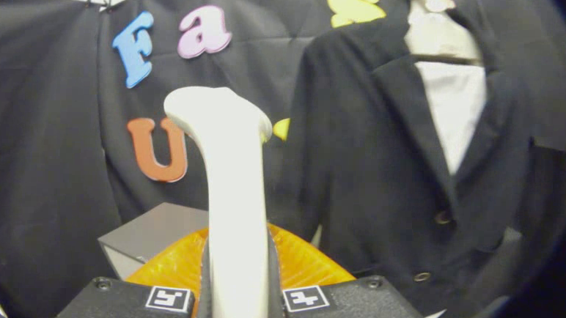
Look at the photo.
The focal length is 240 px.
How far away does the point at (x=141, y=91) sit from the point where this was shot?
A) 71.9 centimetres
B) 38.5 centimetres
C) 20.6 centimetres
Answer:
A) 71.9 centimetres
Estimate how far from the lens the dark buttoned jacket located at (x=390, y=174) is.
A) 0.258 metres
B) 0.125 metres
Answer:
A) 0.258 metres
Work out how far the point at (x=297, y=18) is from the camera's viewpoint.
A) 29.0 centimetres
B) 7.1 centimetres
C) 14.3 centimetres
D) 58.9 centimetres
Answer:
D) 58.9 centimetres
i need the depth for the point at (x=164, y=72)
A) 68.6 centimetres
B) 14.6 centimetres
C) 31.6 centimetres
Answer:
A) 68.6 centimetres
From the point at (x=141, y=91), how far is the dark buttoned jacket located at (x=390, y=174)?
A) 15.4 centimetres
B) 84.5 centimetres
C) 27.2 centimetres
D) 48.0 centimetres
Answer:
B) 84.5 centimetres
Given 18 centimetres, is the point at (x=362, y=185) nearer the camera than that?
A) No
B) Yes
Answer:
A) No
